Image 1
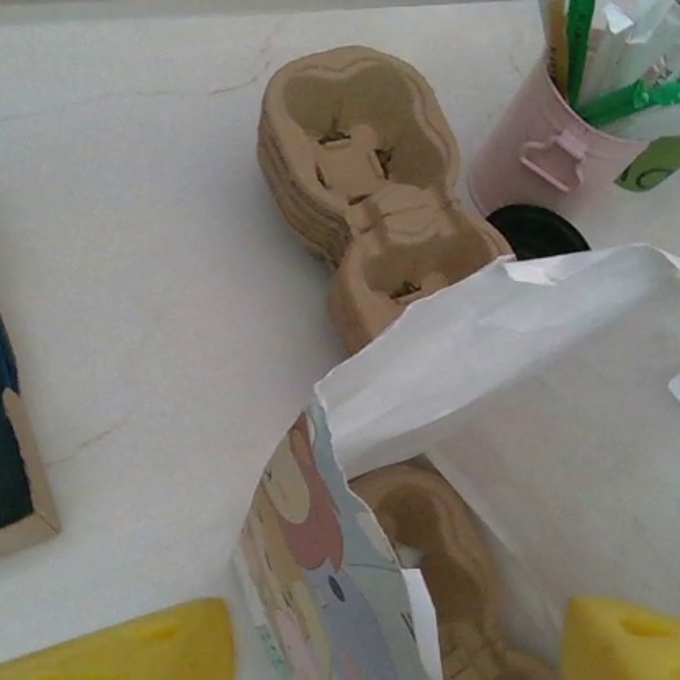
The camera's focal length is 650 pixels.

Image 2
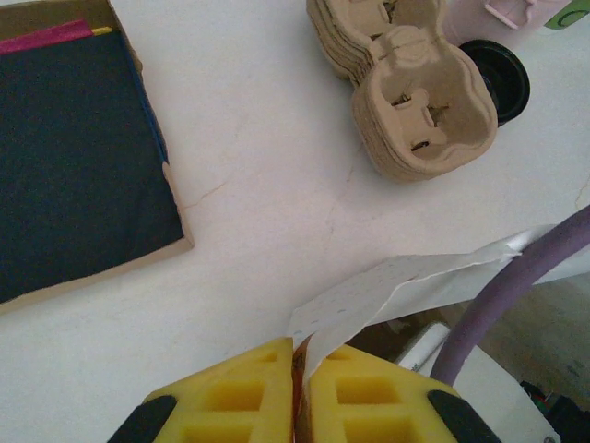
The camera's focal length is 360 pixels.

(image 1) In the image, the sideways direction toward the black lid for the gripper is right.
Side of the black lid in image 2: right.
